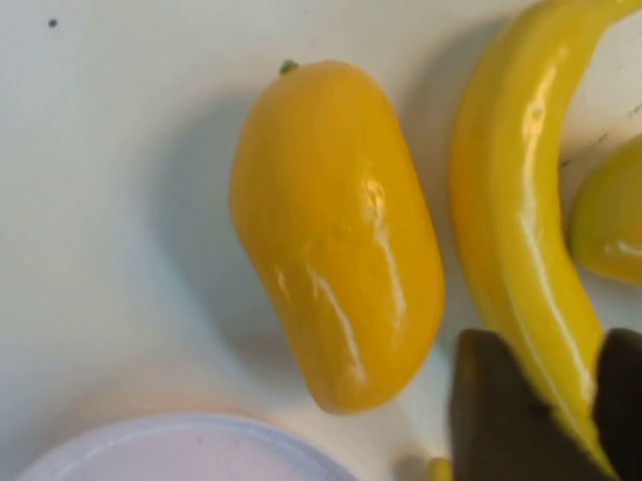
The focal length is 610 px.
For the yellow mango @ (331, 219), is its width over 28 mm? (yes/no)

Yes.

